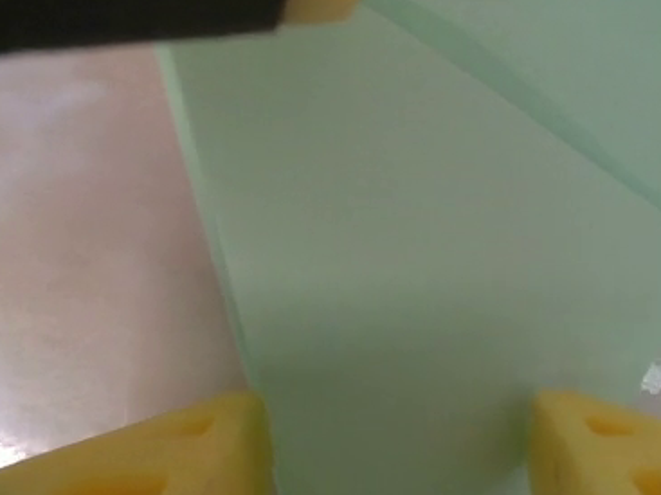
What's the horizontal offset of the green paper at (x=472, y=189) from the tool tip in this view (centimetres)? About 1.1 centimetres right.
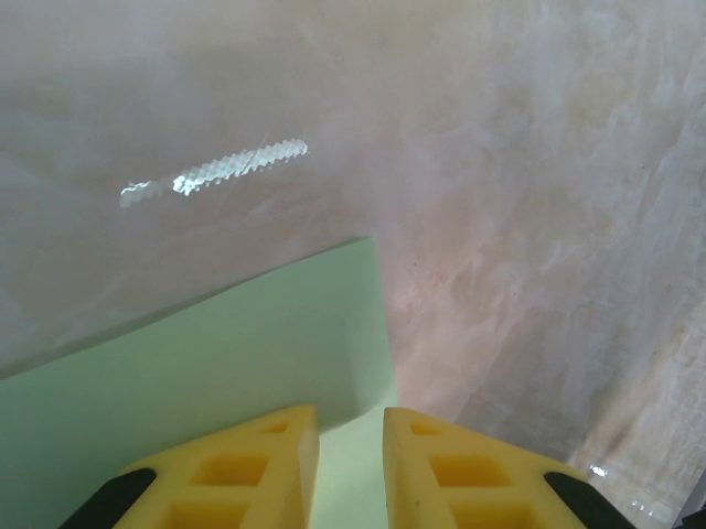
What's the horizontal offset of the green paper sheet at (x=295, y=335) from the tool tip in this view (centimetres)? About 1.1 centimetres left.
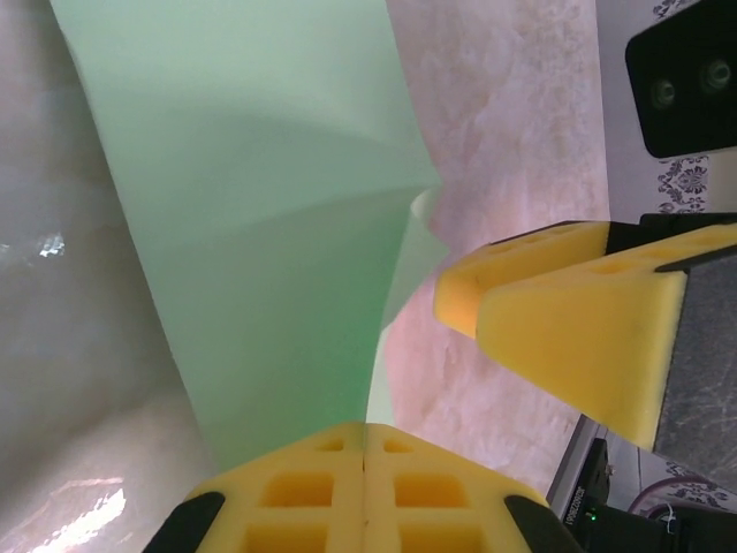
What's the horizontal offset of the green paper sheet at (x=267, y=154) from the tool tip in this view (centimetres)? About 2.8 centimetres left.
